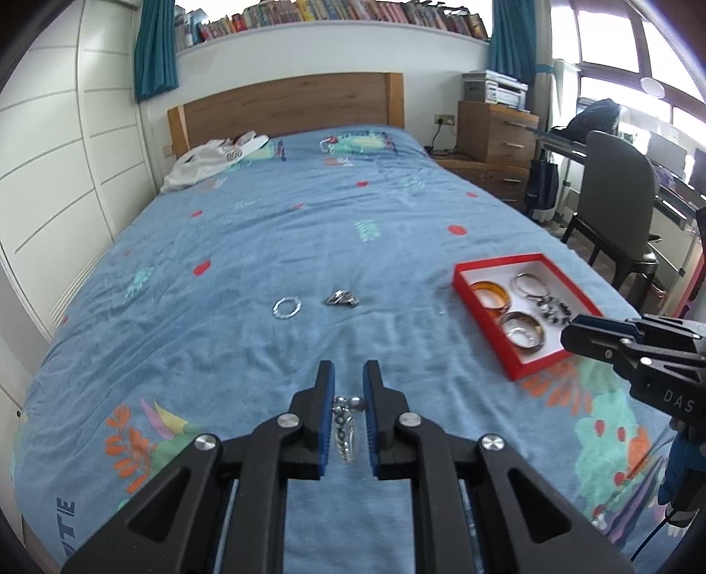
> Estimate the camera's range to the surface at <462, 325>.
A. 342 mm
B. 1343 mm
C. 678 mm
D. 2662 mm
A
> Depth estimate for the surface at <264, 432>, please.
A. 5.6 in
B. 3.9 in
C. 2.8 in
C
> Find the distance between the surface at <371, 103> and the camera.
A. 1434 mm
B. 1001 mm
A
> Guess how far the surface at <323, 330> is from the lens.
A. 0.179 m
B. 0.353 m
B
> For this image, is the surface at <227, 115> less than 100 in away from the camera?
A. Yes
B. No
A
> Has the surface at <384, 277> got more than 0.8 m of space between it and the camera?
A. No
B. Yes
A
